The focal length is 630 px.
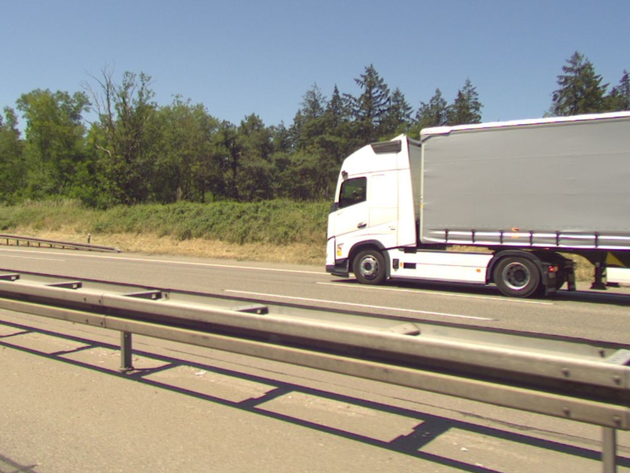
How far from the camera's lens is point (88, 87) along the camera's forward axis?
6465 cm

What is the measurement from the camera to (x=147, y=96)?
6940 centimetres

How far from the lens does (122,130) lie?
7286 centimetres

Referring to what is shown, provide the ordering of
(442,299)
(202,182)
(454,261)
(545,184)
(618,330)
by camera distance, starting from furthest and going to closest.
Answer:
(202,182) → (454,261) → (545,184) → (442,299) → (618,330)

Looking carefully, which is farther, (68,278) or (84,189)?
(84,189)

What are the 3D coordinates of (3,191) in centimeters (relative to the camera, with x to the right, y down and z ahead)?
(-3628, -498, 6885)

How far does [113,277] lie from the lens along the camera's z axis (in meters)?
16.9

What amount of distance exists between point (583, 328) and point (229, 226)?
24.4 meters

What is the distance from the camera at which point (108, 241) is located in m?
36.8

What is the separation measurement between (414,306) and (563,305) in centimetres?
358

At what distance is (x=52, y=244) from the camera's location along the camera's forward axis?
120ft

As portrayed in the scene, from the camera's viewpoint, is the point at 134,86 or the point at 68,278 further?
the point at 134,86

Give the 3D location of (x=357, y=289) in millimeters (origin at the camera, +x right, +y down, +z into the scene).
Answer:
(993, 1244, 15610)

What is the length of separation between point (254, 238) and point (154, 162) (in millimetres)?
38714

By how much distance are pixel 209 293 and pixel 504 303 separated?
19.7 ft

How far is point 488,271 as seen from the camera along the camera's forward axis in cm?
1643

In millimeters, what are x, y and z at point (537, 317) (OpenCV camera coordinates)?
(3737, 1316, 11367)

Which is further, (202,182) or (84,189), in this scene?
(202,182)

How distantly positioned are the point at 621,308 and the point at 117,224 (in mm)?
30797

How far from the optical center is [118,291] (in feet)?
42.4

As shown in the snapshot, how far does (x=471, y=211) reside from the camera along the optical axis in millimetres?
15705

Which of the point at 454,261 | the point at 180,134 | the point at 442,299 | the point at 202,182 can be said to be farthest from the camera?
the point at 202,182

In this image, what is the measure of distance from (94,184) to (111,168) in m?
6.42
